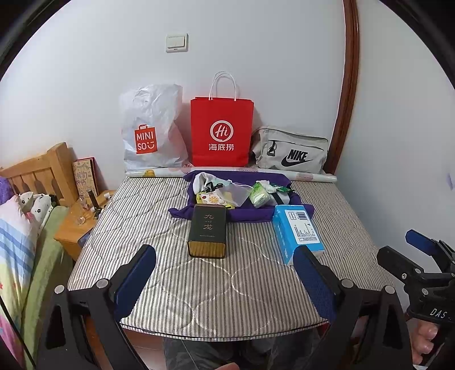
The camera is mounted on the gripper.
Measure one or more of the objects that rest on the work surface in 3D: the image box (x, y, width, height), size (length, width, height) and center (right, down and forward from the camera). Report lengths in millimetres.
1. dark green box: [187, 204, 39, 54], [111, 78, 65], [-45, 111, 394] mm

